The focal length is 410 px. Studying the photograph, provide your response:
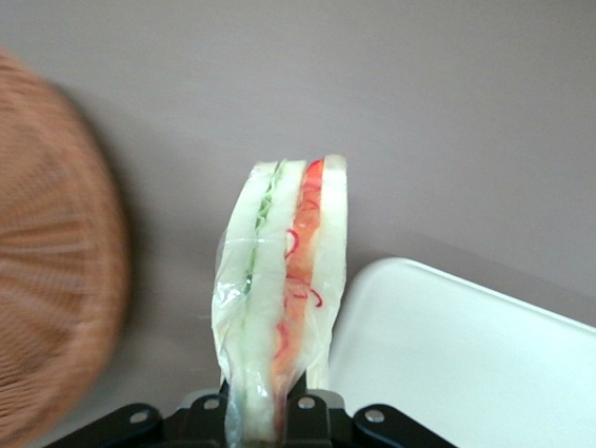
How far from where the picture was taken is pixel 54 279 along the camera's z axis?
0.970 ft

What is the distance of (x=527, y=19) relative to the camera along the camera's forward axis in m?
0.293

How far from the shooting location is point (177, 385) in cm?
31.6

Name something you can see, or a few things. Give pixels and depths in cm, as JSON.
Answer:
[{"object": "basket", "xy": [25, 257], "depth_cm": 29.6}, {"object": "sandwich", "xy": [281, 288], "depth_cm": 13.7}]

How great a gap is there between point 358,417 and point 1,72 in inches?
10.90

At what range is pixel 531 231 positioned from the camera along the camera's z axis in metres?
0.303

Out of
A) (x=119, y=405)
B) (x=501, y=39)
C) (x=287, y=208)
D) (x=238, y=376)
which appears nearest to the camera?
(x=238, y=376)

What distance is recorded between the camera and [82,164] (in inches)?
9.71

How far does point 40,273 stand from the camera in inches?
11.66

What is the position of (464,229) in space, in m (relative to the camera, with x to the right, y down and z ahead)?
(0.125, 0.004, 0.304)

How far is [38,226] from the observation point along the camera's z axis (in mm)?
293

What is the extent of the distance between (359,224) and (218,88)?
0.469ft

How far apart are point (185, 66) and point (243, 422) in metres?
0.259

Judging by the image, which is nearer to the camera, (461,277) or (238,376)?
(238,376)

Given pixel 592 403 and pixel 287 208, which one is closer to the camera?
pixel 287 208

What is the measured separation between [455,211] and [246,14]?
8.19 inches

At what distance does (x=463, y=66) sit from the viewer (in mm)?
297

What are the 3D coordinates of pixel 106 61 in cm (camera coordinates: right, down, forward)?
(-13.8, -11.7, 30.0)
